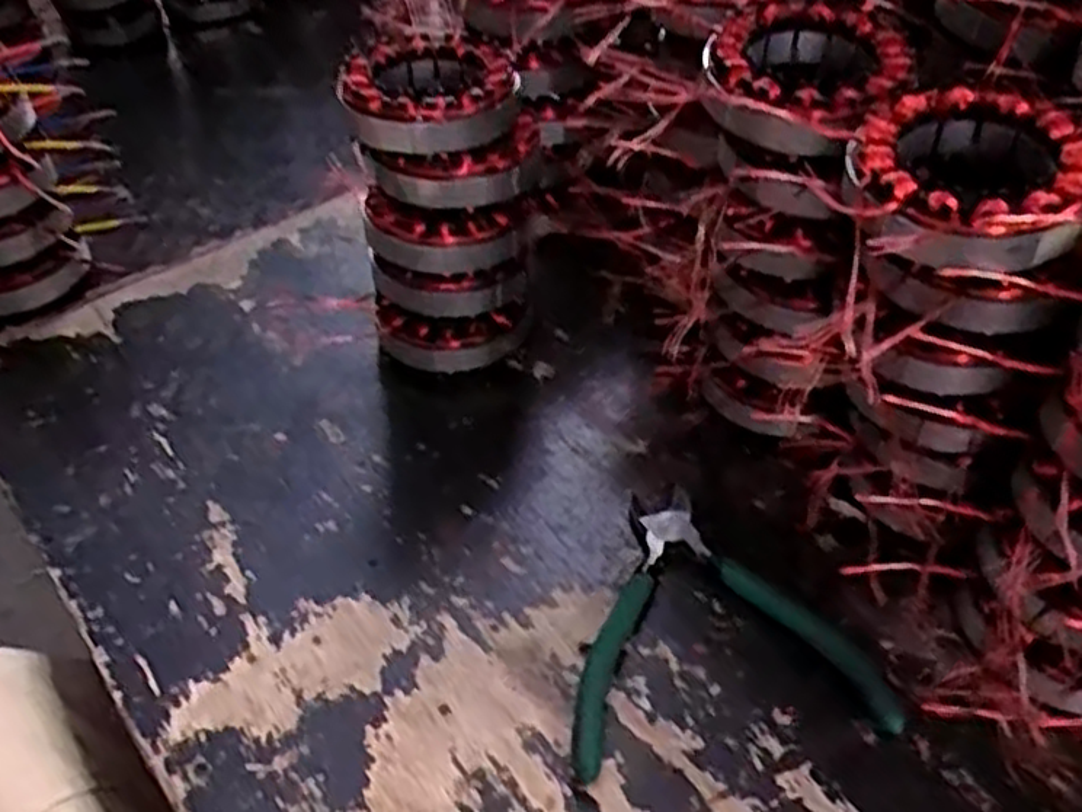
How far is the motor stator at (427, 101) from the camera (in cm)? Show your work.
Opposite edges: (335, 89), (518, 89)
Physical size across the view ≈ 9.1 cm
Size in pixels = 518 - 335 = 183 px
Focal length ≈ 950 px
Distance from the camera = focal length · physical size / size in pixels = 950 · 9.1 / 183 = 47.2 cm
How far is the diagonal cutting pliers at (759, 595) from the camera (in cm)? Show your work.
Opposite edges: (573, 706), (903, 708)
Physical size across the view ≈ 14.7 cm
Size in pixels = √((903 - 573)² + (708 - 706)²) = 330 px
Distance from the camera = focal length · physical size / size in pixels = 950 · 14.7 / 330 = 42.3 cm
